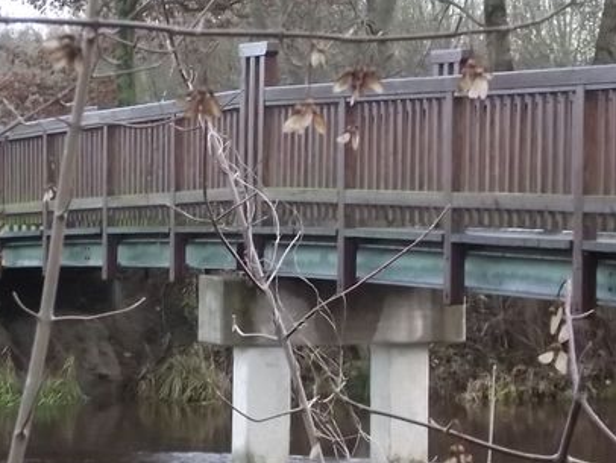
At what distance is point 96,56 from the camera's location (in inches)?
98.5

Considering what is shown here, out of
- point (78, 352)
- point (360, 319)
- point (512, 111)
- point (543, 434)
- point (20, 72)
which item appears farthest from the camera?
point (20, 72)

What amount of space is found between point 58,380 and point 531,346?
278 inches

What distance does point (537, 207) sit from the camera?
10.3 metres

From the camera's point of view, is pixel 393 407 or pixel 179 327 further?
pixel 179 327

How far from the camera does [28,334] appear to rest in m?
21.7

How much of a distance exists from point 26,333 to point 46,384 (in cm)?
82

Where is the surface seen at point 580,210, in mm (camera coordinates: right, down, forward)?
(1801, -141, 9850)

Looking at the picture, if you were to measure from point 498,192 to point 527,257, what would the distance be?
526mm

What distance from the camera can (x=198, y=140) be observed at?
14.0 m

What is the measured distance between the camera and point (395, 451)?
14.6 metres

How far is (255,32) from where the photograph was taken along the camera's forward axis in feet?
7.69

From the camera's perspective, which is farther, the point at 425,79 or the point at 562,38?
the point at 562,38

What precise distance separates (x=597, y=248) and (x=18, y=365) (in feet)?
44.0

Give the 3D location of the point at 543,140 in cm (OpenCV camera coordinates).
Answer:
(164, -63, 1035)

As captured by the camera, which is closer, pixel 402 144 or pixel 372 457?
pixel 402 144

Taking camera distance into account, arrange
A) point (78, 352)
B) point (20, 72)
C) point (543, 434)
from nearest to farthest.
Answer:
point (543, 434), point (78, 352), point (20, 72)

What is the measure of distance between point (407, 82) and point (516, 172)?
5.10 feet

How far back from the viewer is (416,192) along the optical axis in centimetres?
1163

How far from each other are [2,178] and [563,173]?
31.3ft

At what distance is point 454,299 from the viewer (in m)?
11.4

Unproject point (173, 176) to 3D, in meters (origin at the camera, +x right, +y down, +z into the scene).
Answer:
(-1.28, -0.52, 14.19)

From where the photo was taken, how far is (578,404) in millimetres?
2408
